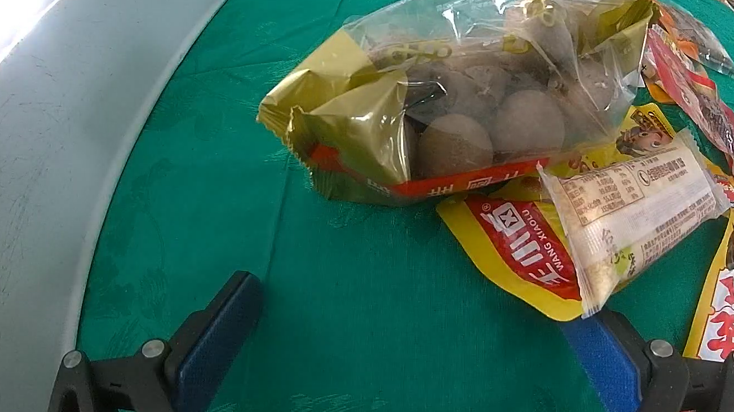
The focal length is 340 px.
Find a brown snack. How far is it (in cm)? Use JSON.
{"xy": [454, 144], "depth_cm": 9.3}
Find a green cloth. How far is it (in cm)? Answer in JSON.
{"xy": [389, 384], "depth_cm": 9.8}
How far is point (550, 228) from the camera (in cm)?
10.2
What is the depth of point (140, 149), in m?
0.16
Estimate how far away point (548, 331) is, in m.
0.11
